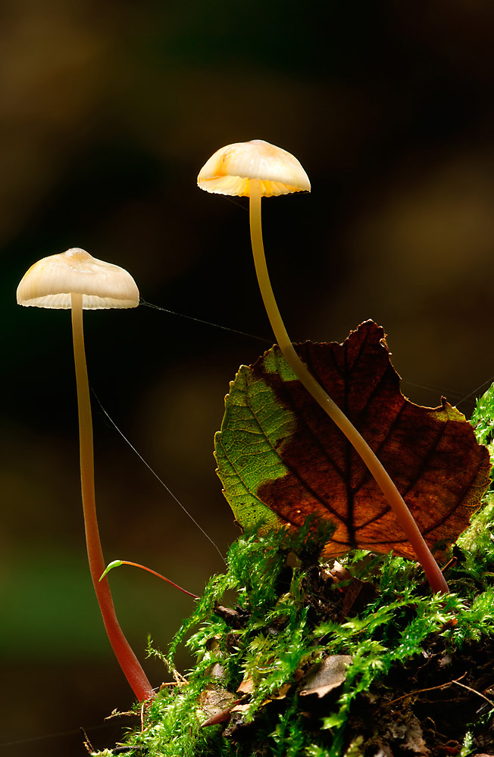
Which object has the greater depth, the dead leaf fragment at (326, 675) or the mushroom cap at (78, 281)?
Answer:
mushroom cap
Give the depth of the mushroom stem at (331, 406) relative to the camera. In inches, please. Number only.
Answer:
4.4
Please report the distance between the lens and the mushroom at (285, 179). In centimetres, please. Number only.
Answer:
11.3
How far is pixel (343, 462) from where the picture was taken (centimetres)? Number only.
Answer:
12.2
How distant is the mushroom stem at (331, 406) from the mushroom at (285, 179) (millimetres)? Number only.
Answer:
31
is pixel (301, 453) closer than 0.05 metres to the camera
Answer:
nope
